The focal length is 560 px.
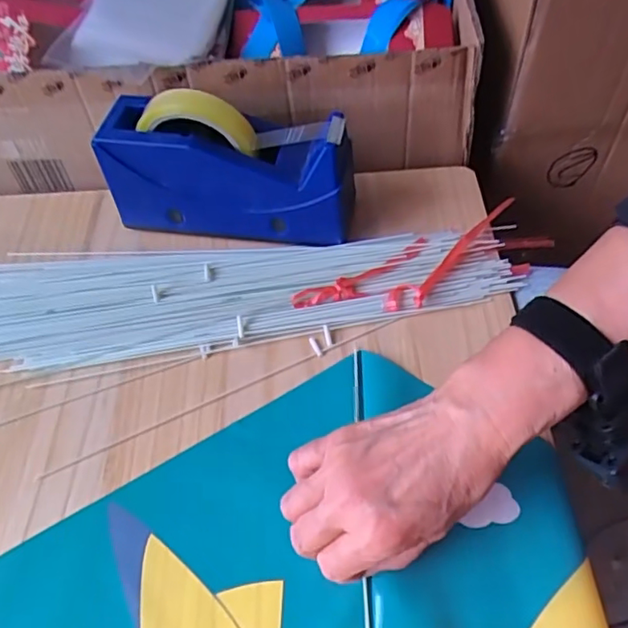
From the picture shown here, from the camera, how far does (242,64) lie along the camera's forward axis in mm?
478

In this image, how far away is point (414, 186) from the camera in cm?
53.4

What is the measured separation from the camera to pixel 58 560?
0.348m

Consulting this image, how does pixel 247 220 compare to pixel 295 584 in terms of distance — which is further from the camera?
pixel 247 220

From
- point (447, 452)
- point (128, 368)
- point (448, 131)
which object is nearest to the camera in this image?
point (447, 452)

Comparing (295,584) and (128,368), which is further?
(128,368)

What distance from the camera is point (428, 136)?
0.528 metres

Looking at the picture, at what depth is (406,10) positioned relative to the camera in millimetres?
528

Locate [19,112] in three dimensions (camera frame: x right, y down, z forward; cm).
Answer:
(-27.7, -18.9, 52.5)

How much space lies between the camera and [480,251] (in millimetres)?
460

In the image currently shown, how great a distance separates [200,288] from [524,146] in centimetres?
35.0

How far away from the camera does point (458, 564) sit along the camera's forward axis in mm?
336

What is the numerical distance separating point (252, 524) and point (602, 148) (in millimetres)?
490

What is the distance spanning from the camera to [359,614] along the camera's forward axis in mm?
322

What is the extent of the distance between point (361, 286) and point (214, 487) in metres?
0.189

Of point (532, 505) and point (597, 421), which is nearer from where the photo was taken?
point (597, 421)

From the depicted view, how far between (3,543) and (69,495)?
0.046 meters

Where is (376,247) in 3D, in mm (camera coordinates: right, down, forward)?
(52, -56, 468)

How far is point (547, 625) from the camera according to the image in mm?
310

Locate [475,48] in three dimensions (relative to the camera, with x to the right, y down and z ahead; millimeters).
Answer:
(136, -224, 471)

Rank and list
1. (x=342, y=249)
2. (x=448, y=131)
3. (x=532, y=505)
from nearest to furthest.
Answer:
1. (x=532, y=505)
2. (x=342, y=249)
3. (x=448, y=131)

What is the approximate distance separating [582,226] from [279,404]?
0.437m

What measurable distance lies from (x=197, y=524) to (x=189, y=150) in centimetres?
27.0
